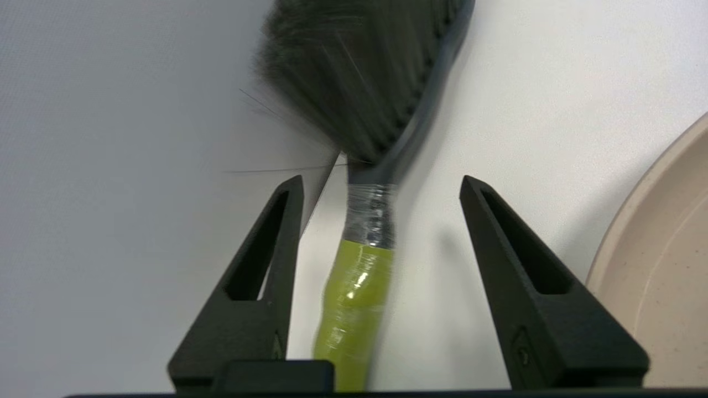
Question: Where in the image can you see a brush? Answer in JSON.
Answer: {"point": [364, 260]}

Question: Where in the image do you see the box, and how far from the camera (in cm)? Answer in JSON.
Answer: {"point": null, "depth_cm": null}

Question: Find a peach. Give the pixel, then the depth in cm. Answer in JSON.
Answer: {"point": null, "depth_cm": null}

